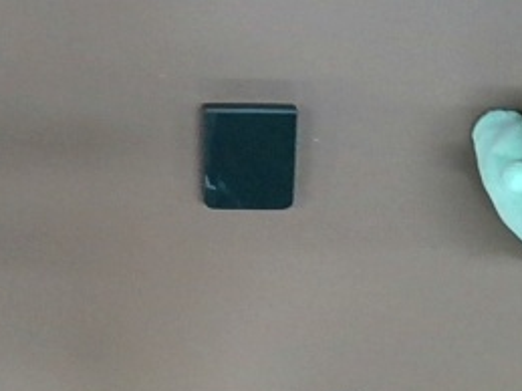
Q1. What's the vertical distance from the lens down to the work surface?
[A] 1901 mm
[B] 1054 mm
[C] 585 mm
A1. [C]

